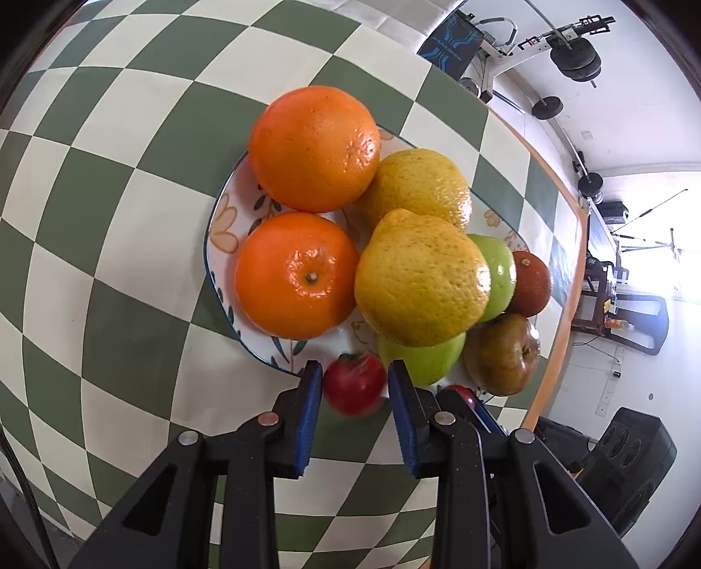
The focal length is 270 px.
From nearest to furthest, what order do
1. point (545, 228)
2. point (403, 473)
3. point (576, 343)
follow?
point (403, 473), point (545, 228), point (576, 343)

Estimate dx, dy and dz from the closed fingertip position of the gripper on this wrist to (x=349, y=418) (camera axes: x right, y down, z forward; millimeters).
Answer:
(-2, 54, 53)

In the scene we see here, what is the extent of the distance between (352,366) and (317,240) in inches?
2.19

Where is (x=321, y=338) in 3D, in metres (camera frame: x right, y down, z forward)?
(-0.018, 0.024, 0.157)

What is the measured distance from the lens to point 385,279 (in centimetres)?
9.1

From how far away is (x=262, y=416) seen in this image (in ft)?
0.245

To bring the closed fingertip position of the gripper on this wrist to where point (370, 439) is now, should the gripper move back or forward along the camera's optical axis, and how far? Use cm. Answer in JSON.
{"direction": "forward", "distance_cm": 6.2}

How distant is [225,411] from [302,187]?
0.468 ft

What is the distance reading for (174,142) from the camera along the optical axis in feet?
0.392

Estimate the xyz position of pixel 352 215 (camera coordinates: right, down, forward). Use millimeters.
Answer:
(0, -50, 158)

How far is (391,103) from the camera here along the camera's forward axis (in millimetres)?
168

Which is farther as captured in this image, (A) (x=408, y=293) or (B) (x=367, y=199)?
(B) (x=367, y=199)

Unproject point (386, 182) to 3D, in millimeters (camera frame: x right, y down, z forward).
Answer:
(16, -55, 120)

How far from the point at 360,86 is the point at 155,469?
0.242 m

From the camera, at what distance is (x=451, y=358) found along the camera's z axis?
143 millimetres

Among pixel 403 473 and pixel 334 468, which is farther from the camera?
pixel 403 473

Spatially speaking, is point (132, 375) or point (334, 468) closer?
point (132, 375)

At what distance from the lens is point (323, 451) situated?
0.586 feet

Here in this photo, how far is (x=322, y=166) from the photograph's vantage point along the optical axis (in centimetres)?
9.7

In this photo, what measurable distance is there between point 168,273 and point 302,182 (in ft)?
0.320

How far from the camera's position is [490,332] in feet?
0.558

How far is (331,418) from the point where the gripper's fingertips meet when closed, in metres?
0.072

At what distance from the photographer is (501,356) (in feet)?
0.520

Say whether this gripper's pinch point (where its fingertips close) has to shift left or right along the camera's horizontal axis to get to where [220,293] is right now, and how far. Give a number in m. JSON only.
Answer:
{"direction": "left", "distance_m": 0.063}

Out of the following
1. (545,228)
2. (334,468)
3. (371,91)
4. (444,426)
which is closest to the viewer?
(444,426)

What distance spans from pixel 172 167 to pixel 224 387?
141 millimetres

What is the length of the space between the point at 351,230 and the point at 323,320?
68 mm
